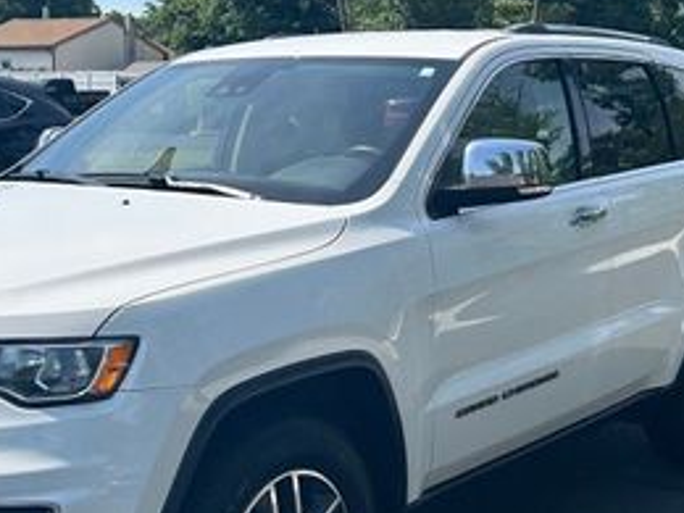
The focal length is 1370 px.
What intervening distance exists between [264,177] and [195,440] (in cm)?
123

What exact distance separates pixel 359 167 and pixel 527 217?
682 mm

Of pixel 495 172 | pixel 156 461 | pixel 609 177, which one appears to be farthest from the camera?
pixel 609 177

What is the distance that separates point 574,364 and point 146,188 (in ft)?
5.32

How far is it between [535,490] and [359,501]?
214 centimetres

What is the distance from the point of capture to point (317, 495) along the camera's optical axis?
12.3 feet

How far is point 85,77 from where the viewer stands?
1939 inches

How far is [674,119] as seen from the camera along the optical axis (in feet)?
19.1

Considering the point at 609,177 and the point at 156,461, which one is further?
the point at 609,177

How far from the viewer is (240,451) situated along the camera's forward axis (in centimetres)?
346

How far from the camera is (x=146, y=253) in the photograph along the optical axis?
3522mm

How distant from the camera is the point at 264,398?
140 inches

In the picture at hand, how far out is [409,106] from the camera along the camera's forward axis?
14.4ft

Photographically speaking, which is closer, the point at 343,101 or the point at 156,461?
the point at 156,461

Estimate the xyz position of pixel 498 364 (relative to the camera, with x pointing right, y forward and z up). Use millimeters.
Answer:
(499, 4413, -346)

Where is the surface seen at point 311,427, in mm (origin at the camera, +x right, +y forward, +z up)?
(-82, 3664, -458)

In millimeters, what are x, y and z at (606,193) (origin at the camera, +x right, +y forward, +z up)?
(965, 5083, 229)

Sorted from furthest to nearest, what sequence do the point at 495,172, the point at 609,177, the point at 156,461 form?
the point at 609,177 > the point at 495,172 > the point at 156,461

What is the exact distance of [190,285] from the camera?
3369 millimetres

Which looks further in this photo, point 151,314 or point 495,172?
point 495,172

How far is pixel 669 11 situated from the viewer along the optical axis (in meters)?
60.0

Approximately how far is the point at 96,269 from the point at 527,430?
72.2 inches

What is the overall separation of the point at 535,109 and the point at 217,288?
6.18 ft
